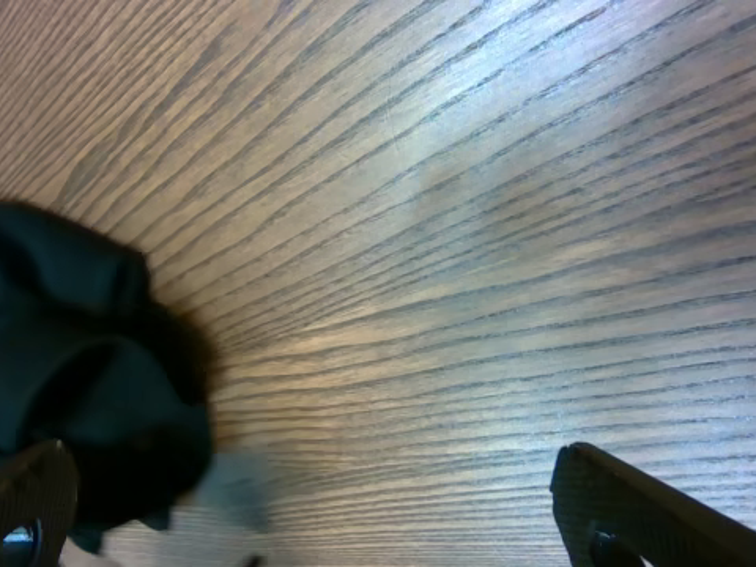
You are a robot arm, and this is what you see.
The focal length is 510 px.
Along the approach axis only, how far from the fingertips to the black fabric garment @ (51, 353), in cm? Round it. 15 centimetres
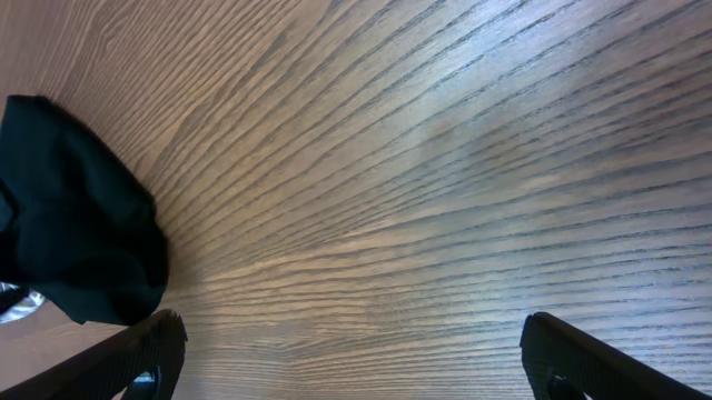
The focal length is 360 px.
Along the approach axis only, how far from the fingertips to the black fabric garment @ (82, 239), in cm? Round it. 21 centimetres
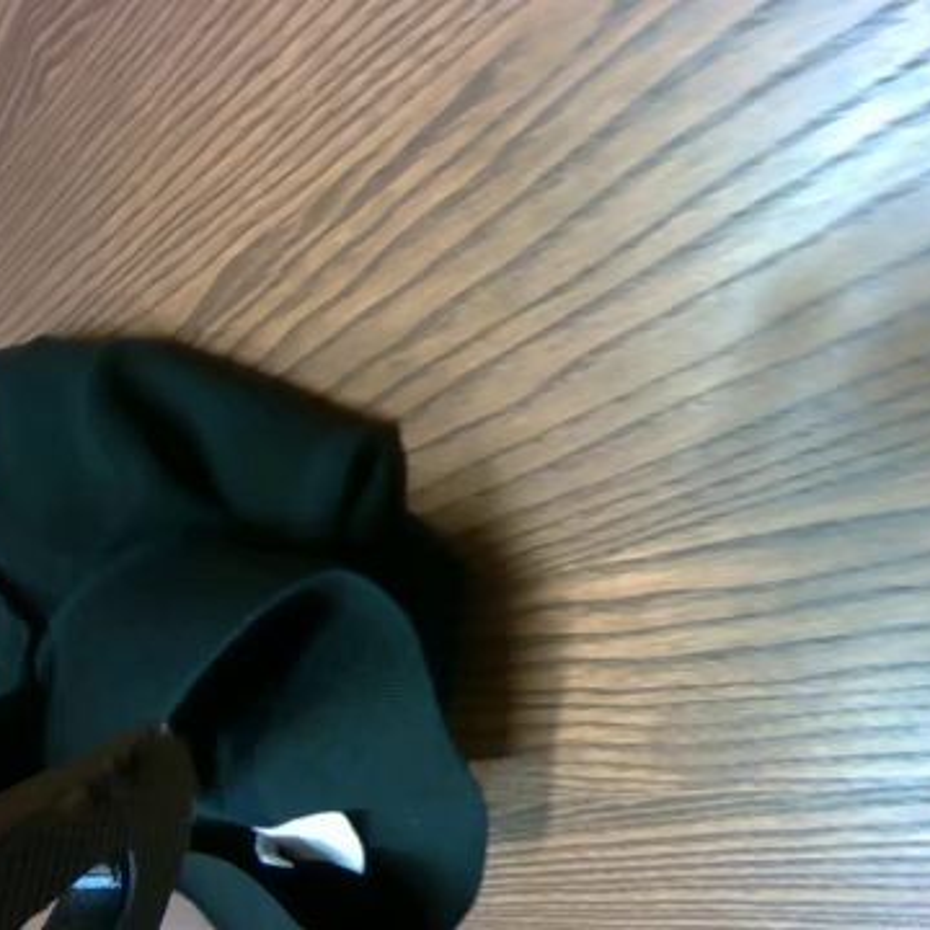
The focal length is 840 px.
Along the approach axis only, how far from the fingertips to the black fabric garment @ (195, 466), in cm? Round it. 17 centimetres
